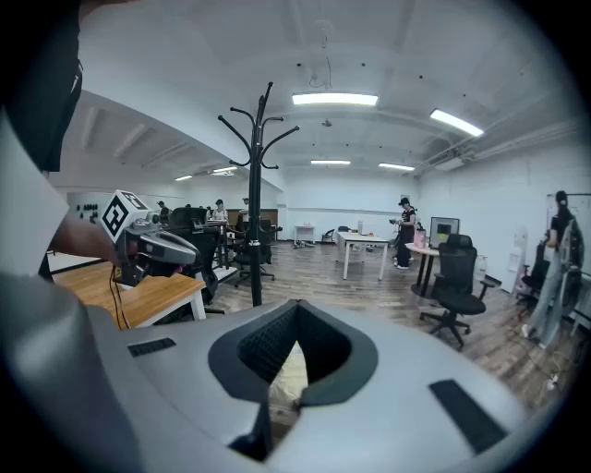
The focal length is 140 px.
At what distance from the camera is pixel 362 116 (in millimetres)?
2242

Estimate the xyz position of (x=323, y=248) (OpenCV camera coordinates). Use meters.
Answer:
(0.937, 0.514, 4.885)

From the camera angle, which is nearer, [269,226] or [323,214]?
[269,226]

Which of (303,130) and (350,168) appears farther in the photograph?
(350,168)

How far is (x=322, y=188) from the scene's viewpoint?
5.31 meters

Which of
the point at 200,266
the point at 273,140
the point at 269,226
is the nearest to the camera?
the point at 273,140

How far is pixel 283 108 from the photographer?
2.32 metres

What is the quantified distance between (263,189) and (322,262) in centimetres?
403.9

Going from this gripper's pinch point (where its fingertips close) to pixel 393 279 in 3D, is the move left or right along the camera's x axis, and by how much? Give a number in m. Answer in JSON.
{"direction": "right", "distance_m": 1.859}

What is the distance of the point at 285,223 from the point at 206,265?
468.0 cm

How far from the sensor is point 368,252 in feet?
14.39

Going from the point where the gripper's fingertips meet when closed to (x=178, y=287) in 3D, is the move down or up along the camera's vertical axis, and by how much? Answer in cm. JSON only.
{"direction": "down", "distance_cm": 21.8}

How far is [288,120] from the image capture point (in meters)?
2.65

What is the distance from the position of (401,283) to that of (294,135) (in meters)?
4.40

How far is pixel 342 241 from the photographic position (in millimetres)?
2681

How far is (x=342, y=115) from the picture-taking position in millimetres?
2323

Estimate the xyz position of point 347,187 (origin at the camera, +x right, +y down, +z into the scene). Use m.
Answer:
(1.959, -1.848, 5.098)

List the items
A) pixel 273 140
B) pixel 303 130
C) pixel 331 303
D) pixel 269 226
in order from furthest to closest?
1. pixel 303 130
2. pixel 269 226
3. pixel 331 303
4. pixel 273 140

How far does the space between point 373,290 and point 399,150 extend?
14.064 feet

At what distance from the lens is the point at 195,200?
5.58 m

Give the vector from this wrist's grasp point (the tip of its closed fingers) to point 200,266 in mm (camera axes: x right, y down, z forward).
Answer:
(-795, 213, 904)

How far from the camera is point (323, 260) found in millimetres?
3515

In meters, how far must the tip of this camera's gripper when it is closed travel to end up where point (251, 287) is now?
0.64

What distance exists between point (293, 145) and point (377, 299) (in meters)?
4.64

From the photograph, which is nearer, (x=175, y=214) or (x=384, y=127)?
(x=175, y=214)

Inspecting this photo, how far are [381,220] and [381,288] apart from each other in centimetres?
388.6

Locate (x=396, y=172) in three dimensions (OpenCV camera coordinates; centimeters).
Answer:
(388.3, -243.7, 451.4)
